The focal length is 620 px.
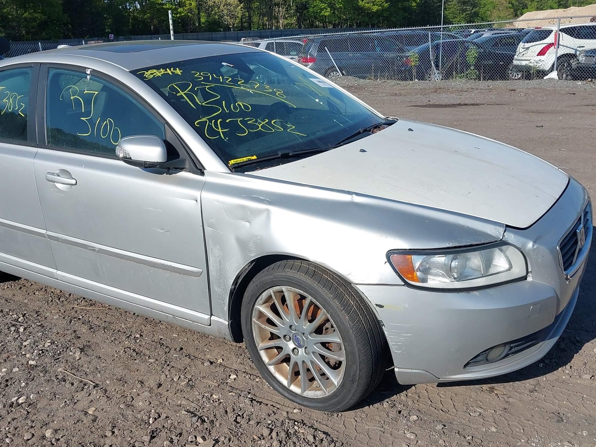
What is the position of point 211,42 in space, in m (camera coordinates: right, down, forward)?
(-0.63, -1.31, 4.49)

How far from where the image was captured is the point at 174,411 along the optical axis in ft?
10.5

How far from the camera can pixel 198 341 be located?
156 inches

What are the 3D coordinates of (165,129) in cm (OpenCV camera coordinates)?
(-74, -52, 342)

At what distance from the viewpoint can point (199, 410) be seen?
3213 millimetres

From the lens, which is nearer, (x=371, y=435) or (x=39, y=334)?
(x=371, y=435)

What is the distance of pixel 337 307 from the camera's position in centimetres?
286

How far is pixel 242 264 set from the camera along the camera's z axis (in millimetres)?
3156

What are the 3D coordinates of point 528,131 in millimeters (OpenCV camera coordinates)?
(3646, -1459, 10076)

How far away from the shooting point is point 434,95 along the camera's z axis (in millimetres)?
16026

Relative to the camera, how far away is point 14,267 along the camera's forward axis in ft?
14.3

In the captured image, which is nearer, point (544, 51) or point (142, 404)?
point (142, 404)

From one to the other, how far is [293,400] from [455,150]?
176cm

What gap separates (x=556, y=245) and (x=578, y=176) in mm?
4519

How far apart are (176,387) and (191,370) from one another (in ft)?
0.63

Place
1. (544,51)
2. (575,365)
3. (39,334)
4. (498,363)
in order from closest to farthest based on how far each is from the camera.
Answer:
(498,363) < (575,365) < (39,334) < (544,51)

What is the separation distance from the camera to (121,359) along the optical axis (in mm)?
3769

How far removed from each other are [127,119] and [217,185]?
0.80m

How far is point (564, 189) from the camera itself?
11.7 ft

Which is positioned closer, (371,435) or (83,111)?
(371,435)

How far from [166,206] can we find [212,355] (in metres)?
1.02

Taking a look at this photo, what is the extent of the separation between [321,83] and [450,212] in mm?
1961

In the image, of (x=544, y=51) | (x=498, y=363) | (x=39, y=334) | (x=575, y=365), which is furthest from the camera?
(x=544, y=51)
